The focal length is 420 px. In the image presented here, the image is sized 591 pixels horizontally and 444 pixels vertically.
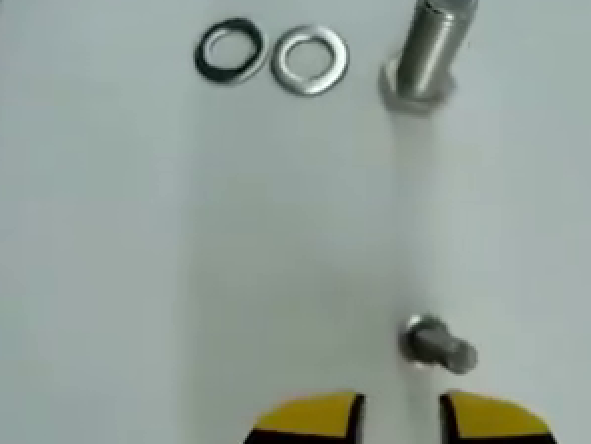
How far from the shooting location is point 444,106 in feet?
0.56

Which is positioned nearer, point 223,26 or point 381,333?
point 381,333

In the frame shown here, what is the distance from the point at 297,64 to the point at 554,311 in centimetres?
15.8

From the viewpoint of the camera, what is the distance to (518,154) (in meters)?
0.17

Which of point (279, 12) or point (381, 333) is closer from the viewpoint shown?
point (381, 333)

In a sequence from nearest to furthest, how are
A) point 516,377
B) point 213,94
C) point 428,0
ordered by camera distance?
point 428,0 → point 516,377 → point 213,94

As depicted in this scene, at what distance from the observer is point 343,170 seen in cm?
17.2

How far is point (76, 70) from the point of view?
0.19 metres

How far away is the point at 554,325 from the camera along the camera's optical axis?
15.3cm

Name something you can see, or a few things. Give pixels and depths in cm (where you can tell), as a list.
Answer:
- large upright bolt (426,42): 12.8 cm
- small upright bolt (438,347)

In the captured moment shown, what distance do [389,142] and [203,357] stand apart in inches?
4.63

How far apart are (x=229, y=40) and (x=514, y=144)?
0.14 m

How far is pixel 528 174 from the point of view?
0.16 meters

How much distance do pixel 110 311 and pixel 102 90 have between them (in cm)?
10.5

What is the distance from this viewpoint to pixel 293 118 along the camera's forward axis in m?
0.18

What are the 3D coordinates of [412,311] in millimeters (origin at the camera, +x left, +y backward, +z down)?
(-46, -160, 36)

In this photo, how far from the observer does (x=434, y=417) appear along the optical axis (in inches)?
5.99

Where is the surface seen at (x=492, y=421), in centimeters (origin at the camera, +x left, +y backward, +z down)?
(-4.5, -8.6, 4.9)
